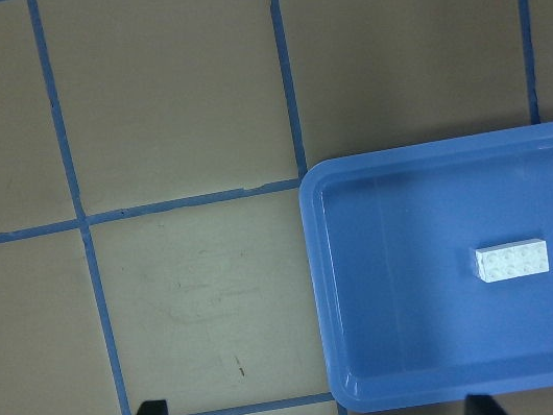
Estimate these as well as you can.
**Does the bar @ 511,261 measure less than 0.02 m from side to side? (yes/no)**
No

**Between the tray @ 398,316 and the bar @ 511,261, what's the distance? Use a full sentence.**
The direct distance between the tray @ 398,316 and the bar @ 511,261 works out to 0.127 m.

